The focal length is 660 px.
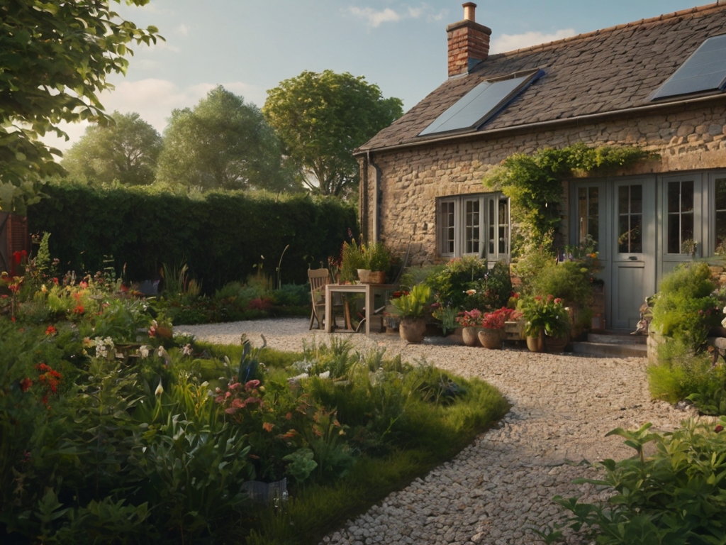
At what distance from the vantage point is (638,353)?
8062 millimetres

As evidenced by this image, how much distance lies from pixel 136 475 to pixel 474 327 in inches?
257

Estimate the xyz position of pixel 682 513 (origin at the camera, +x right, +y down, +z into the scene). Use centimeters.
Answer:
(131, 98, 264)

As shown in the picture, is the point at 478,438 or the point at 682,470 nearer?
the point at 682,470

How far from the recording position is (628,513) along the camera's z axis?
9.42 feet

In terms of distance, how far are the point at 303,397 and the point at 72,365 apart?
1729mm

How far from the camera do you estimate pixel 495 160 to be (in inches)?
422

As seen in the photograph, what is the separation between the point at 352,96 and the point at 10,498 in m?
30.0

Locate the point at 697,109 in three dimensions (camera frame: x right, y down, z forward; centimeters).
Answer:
(439, -214, 845)

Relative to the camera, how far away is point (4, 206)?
497 centimetres

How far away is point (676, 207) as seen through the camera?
8.80 m

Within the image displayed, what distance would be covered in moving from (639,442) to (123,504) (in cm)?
241

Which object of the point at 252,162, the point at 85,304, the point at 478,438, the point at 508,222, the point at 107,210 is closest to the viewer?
the point at 478,438

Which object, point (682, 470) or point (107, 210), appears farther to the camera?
point (107, 210)

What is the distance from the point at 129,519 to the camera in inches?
106

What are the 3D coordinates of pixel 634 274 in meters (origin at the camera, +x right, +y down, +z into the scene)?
(3.84, 0.02, 9.16)

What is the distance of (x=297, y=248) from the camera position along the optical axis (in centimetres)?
1629

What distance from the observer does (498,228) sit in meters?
10.9

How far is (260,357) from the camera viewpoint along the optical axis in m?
7.10

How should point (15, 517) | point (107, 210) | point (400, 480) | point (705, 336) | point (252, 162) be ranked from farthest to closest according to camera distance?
1. point (252, 162)
2. point (107, 210)
3. point (705, 336)
4. point (400, 480)
5. point (15, 517)

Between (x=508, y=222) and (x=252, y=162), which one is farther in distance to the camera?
(x=252, y=162)

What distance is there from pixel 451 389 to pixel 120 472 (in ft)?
10.5

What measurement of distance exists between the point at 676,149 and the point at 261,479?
24.4 feet
